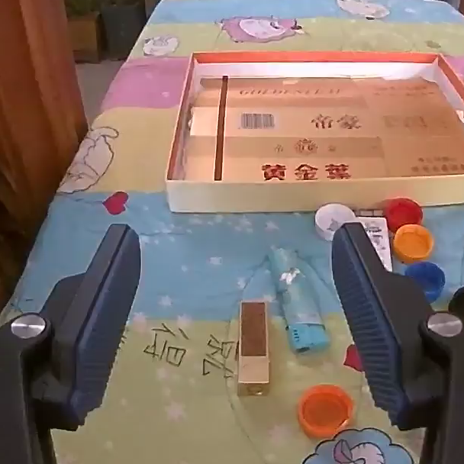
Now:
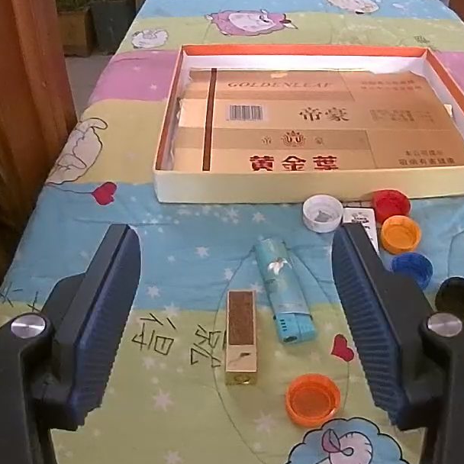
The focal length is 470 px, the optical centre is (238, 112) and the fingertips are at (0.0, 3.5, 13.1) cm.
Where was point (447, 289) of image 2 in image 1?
[460, 298]
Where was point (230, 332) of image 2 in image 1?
[243, 342]
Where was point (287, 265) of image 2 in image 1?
[299, 274]
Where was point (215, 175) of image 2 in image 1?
[227, 185]
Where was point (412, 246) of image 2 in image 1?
[425, 255]
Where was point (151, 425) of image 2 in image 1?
[163, 437]
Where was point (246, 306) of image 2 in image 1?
[258, 316]
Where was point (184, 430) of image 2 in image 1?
[196, 441]
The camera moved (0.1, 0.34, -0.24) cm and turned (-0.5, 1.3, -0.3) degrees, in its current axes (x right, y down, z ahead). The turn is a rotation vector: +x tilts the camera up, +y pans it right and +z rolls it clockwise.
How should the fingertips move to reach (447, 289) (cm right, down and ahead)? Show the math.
In image 1: (460, 298)
Lens distortion: too large to triangulate
Depth by eye ≈ 27.8 cm
Right of the camera ≈ 14.0 cm
Down from the camera ≈ 11.9 cm
Offset = (right, down, depth) - fingertips = (14.0, 11.9, 27.8) - (0.0, 3.5, 13.1) = (14.0, 8.4, 14.7) cm
Between the fingers? no
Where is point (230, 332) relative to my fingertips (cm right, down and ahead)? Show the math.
In image 1: (243, 342)
Lens distortion: too large to triangulate
Depth by eye ≈ 25.3 cm
Right of the camera ≈ -0.5 cm
Down from the camera ≈ 12.8 cm
Offset = (right, down, depth) - fingertips = (-0.5, 12.8, 25.3) - (0.0, 3.5, 13.1) = (-0.5, 9.3, 12.2) cm
Between the fingers? no
